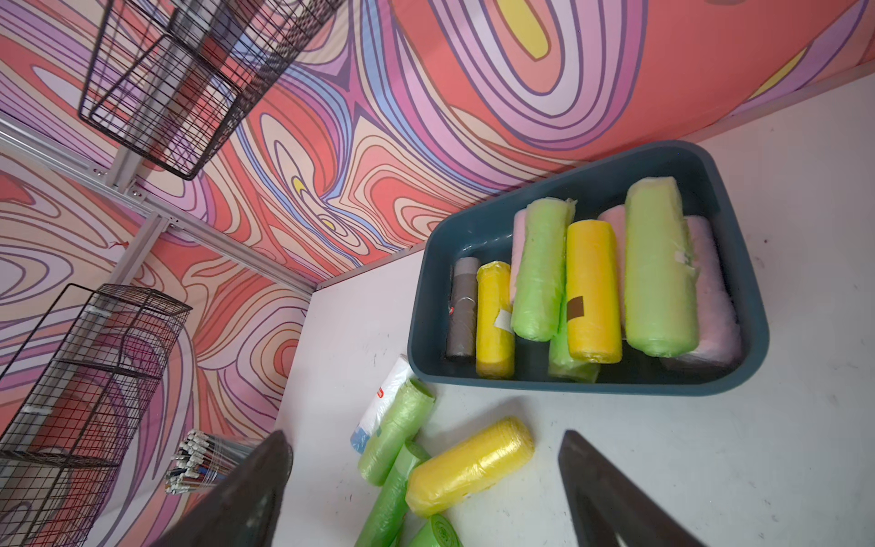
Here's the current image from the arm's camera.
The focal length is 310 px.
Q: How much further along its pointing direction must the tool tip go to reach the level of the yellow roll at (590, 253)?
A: roughly 8.9 inches
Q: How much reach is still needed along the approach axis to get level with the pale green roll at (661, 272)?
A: roughly 6.9 inches
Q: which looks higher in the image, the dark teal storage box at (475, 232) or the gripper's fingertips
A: the dark teal storage box at (475, 232)
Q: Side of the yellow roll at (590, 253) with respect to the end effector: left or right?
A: right
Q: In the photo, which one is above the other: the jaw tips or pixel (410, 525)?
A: the jaw tips
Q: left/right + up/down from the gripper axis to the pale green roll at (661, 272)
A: 8.0 inches right; 1.1 inches down
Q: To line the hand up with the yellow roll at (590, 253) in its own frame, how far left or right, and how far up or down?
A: 6.7 inches right; 1.4 inches down
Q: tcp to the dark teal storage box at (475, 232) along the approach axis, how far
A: roughly 16.6 inches
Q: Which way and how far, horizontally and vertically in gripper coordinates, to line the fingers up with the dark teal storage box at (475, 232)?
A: 3.3 inches right; 3.3 inches down
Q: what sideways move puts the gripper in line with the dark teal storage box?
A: 3.3 inches right
